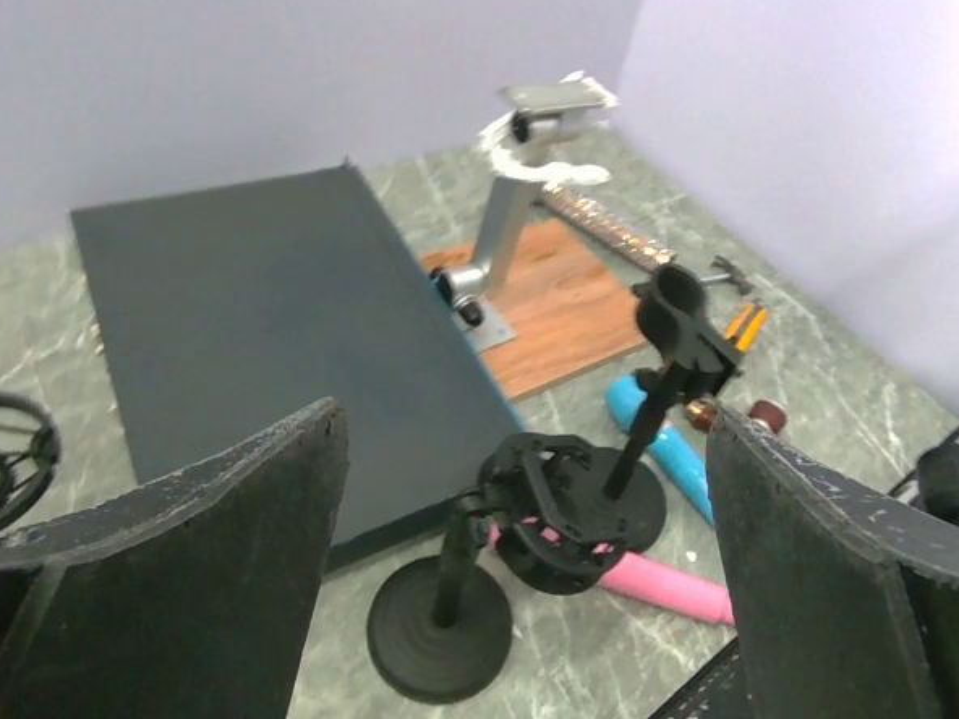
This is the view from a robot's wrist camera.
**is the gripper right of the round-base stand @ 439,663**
yes

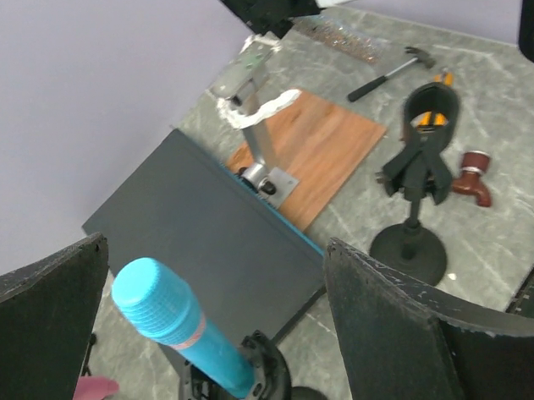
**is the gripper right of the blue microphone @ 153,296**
yes

